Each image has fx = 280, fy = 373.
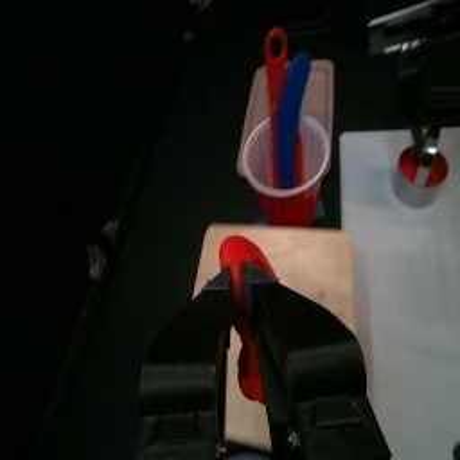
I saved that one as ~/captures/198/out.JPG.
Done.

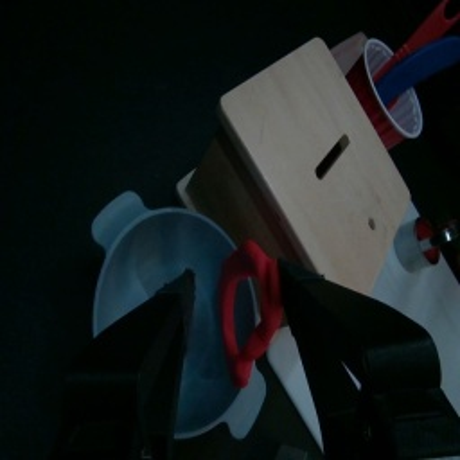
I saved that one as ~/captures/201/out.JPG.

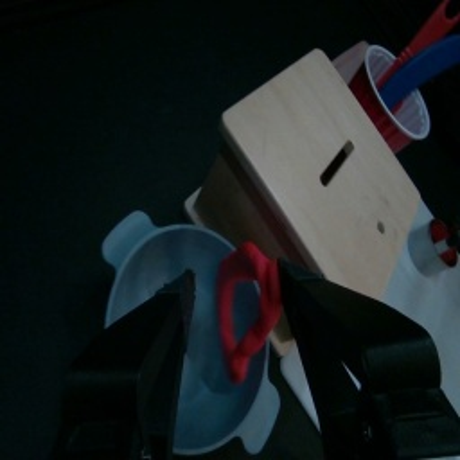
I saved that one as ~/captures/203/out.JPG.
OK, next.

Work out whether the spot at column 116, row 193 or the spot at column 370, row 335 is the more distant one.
spot at column 116, row 193
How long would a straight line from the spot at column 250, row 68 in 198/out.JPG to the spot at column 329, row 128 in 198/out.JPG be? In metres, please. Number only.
0.244
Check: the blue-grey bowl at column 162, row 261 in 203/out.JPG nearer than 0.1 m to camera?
No.
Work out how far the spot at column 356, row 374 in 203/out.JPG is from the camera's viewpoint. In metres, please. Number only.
0.076
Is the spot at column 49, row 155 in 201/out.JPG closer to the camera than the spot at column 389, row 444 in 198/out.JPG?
Yes.
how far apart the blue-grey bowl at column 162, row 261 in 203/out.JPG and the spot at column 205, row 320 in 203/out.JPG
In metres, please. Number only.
0.057
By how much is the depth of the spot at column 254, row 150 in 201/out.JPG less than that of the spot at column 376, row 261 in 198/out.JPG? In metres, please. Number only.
0.177
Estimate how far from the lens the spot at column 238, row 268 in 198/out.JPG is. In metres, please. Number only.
0.142
